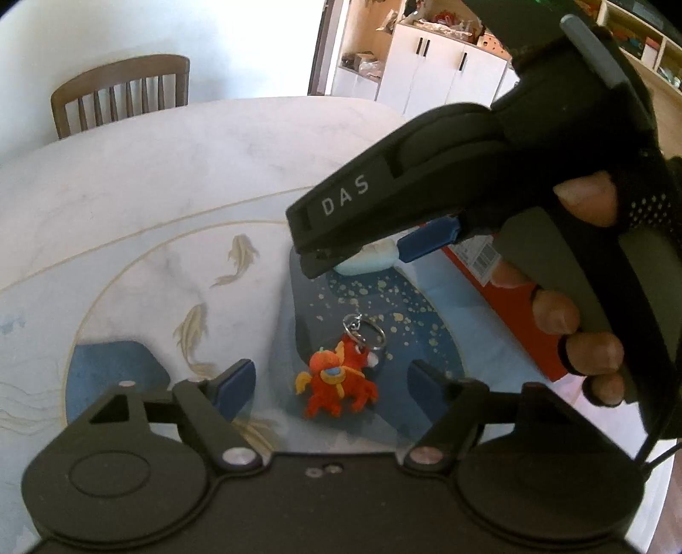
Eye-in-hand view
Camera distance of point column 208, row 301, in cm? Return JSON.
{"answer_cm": 18.6}
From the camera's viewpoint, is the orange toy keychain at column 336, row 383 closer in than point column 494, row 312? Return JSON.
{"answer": true}
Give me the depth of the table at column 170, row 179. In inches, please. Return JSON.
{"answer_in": 10.3}
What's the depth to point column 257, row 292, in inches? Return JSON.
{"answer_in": 7.8}
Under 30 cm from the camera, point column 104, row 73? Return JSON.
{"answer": false}
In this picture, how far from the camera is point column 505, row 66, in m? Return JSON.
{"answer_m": 1.354}
